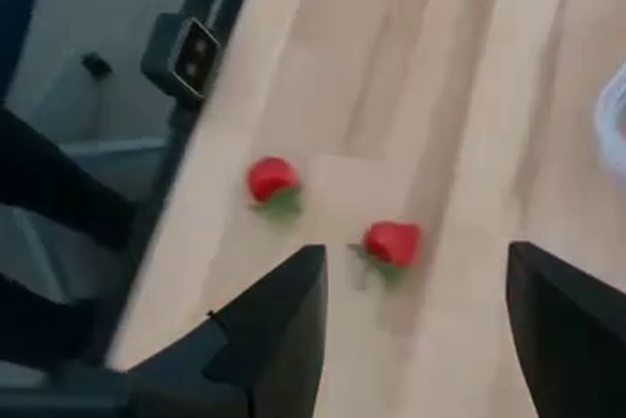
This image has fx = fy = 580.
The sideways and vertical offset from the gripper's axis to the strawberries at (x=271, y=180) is 0.065 metres left and 0.077 metres down.
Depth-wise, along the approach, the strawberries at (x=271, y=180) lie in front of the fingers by 0.237 metres.
